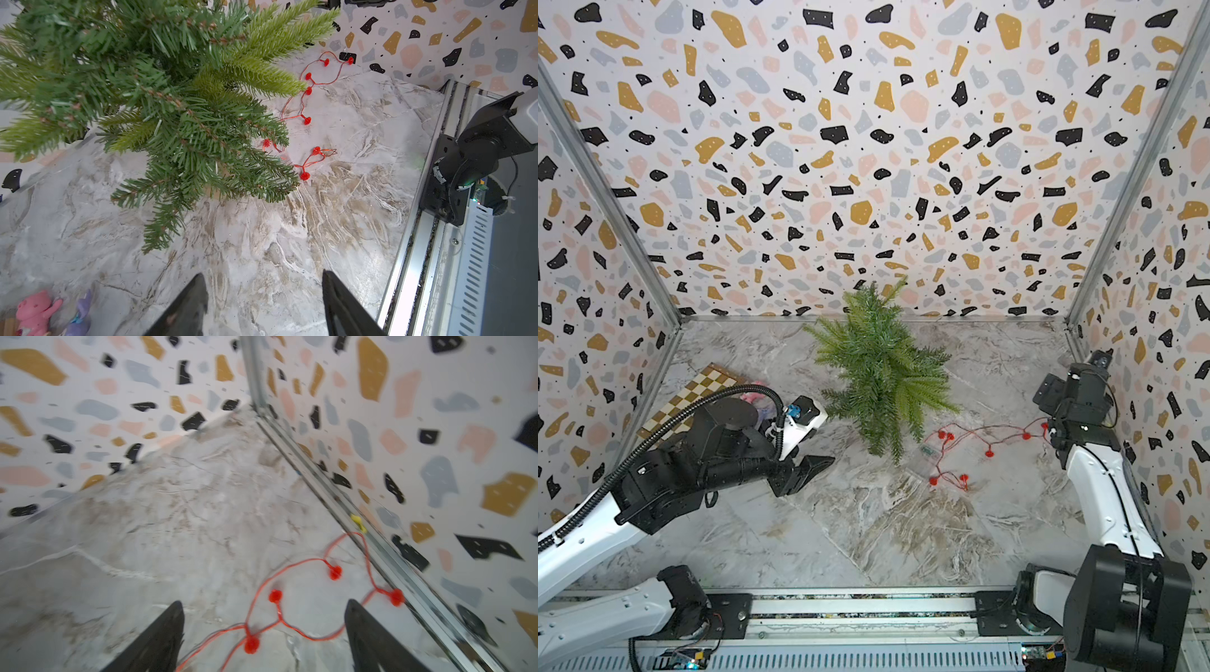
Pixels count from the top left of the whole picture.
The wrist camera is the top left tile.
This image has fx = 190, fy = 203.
Input: Estimate the distance from the camera to the tree at (145,88). I need it in inches. Roughly is fine. Tell me briefly.
Output: Approximately 5 inches.
Input: The tree at (145,88) is the target. How far do I shift sideways and vertically to align in inches? Roughly is fine. Tell me briefly.
Output: 3 inches to the left and 3 inches up.
